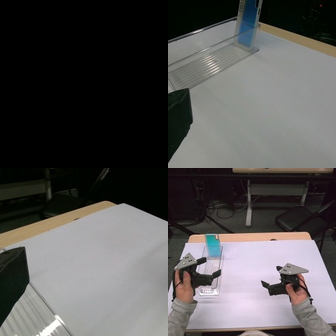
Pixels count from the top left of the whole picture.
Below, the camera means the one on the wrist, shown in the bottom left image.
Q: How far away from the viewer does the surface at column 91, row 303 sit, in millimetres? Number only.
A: 289
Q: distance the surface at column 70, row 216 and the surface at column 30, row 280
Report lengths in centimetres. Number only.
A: 33
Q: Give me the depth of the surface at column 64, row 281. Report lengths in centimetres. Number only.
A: 33
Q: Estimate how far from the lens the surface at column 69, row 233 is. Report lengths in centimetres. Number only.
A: 46
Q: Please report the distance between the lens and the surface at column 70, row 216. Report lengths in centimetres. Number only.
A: 58
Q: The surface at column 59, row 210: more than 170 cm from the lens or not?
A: No
